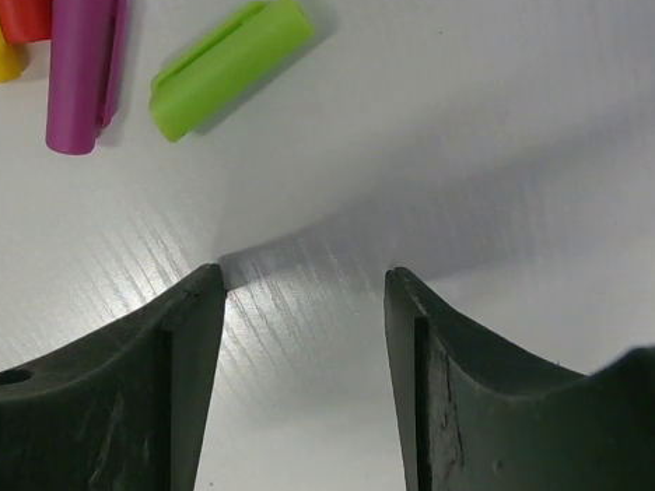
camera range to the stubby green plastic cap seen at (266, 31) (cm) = 12
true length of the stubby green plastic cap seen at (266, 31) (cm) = 4
